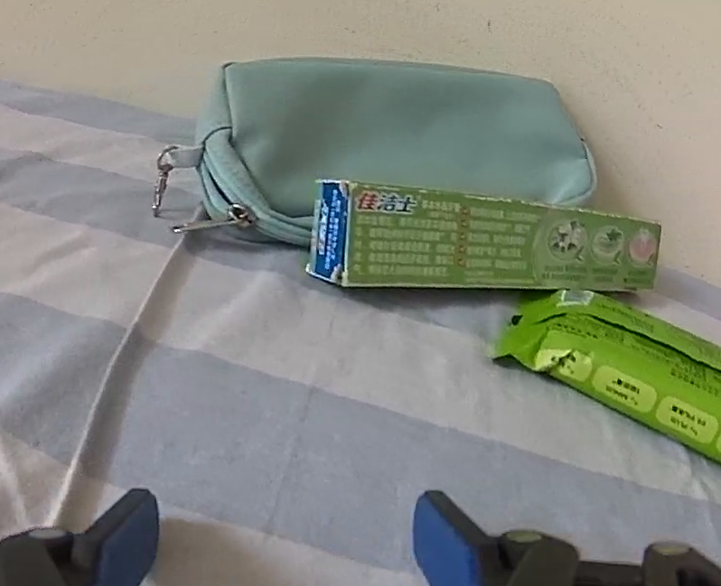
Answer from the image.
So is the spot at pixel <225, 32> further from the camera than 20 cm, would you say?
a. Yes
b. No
a

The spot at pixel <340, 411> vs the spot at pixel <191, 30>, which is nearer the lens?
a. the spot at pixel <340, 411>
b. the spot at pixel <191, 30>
a

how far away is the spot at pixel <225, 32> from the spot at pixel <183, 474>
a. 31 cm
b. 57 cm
a

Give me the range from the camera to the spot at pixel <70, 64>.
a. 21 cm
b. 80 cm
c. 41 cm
c

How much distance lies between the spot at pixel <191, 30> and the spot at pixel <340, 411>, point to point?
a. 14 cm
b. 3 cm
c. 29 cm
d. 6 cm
c

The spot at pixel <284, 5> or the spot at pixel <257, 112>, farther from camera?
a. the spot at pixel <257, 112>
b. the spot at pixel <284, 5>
b

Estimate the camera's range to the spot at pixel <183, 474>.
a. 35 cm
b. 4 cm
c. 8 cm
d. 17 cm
d

